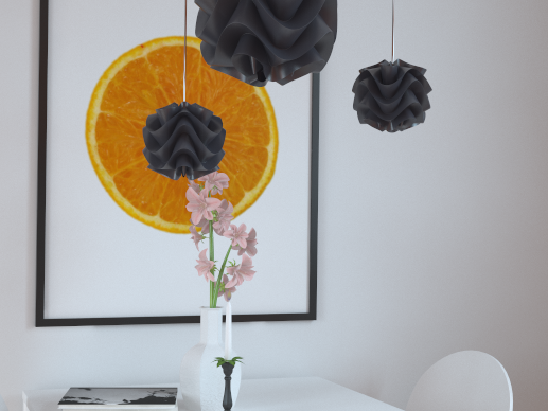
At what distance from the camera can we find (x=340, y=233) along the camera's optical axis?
9.12 feet

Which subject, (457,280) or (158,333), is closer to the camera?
(158,333)

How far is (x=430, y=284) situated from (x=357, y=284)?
25cm

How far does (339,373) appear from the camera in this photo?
2775mm

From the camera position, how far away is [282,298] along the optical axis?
2.70 metres

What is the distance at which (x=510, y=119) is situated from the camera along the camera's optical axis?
118 inches

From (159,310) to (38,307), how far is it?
33 cm

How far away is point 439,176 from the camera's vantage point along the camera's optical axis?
2.90 meters

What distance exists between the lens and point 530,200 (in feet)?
9.92

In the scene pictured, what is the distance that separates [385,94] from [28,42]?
1.00 metres

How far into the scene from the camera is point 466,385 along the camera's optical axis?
8.43 ft

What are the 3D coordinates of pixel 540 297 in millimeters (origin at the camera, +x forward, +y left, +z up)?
(3031, -858, -296)

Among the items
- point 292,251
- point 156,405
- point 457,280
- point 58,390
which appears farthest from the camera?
point 457,280

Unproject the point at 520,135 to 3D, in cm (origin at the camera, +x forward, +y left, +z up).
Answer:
(301, -79, 22)

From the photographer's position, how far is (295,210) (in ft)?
8.92

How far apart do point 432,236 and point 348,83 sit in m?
0.54

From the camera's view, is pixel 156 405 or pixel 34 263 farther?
pixel 34 263

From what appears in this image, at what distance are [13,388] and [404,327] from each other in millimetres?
1160

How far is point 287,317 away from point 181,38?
843 millimetres

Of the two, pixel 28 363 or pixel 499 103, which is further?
pixel 499 103

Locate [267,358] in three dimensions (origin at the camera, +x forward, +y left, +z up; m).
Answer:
(2.69, 0.02, -0.44)

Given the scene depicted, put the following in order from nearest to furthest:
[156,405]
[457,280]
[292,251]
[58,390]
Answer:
[156,405]
[58,390]
[292,251]
[457,280]

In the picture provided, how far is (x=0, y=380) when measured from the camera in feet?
7.96
